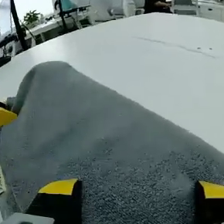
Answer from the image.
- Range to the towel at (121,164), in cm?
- approx. 11.7 centimeters
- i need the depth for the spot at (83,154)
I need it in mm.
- approx. 132 millimeters
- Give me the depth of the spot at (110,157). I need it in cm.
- approx. 12.4 centimeters
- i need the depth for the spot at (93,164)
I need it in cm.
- approx. 12.2 centimeters
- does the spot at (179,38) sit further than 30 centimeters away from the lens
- yes
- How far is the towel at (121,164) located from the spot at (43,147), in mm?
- approx. 81 millimeters
